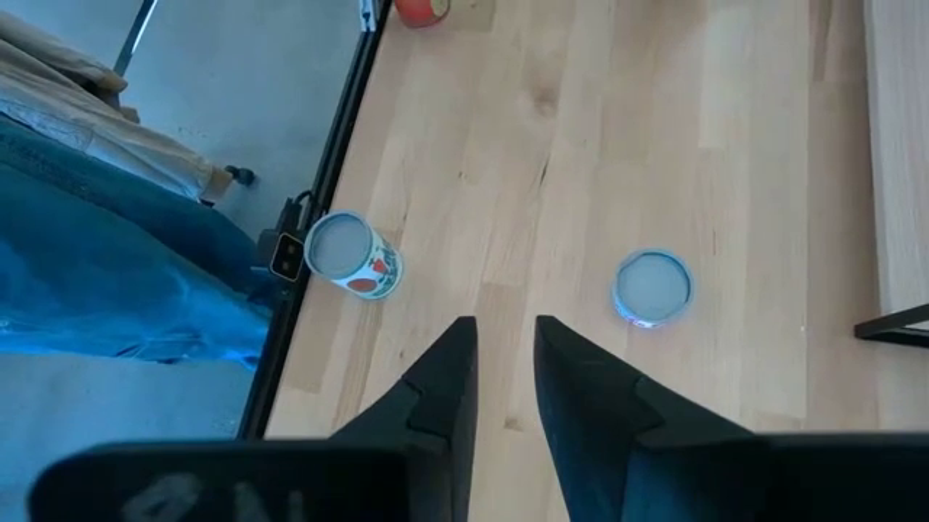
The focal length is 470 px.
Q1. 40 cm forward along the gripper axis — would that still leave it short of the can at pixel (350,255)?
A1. no

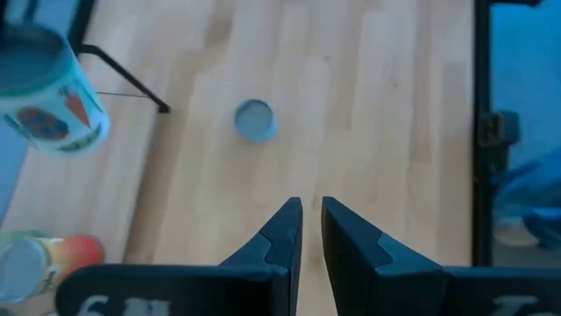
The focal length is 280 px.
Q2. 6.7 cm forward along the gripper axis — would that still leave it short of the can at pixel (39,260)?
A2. yes

